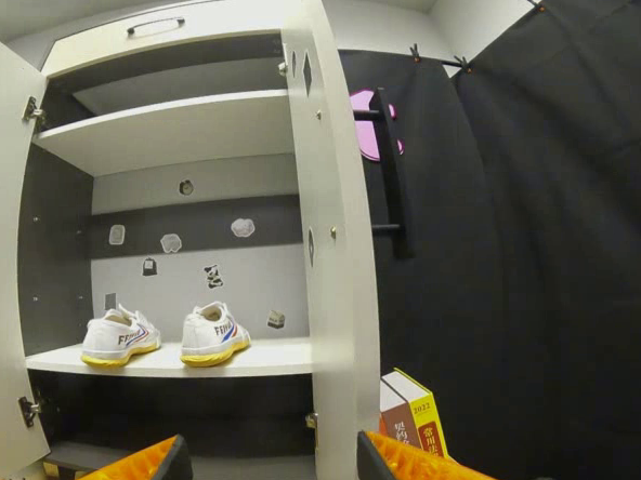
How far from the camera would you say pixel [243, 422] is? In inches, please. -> 23.6 inches
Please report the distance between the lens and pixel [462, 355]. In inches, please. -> 33.2 inches
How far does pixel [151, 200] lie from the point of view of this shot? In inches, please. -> 29.2 inches
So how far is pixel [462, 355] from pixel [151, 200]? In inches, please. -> 36.3 inches
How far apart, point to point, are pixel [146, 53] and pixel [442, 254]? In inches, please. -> 34.0 inches
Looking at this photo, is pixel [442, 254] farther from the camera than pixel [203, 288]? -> yep
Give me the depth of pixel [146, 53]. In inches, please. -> 19.0 inches
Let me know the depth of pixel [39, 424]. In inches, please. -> 13.7 inches
